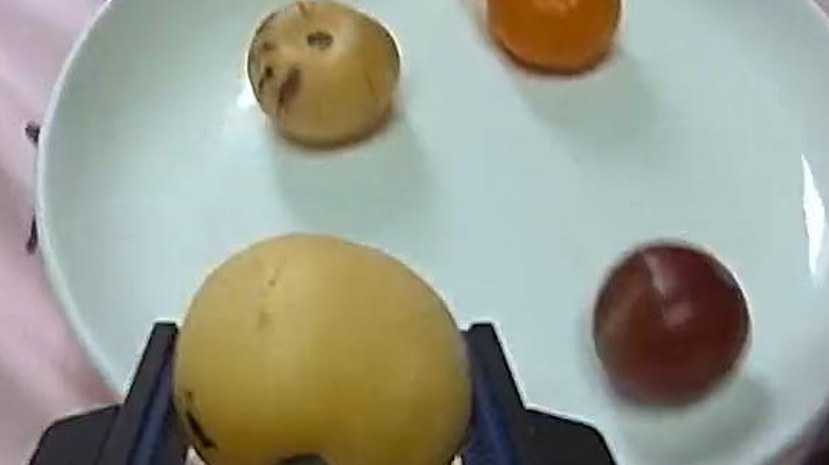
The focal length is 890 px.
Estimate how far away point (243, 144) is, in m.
0.280
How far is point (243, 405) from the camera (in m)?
0.093
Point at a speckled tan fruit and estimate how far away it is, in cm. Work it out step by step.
Location: (322, 73)
Edge pixels: (244, 74), (401, 74)
Size in pixels = 401 - 244 = 157 px
Physical size: about 4.7 cm
Distance = focal length * physical size / size in pixels = 890 * 4.7 / 157 = 26.6 cm
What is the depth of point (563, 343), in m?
0.228
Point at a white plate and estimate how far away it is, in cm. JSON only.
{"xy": [163, 58], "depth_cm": 29.0}
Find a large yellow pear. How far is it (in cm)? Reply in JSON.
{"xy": [319, 381], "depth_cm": 9.3}
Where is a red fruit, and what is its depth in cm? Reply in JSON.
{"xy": [668, 322], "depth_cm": 19.2}
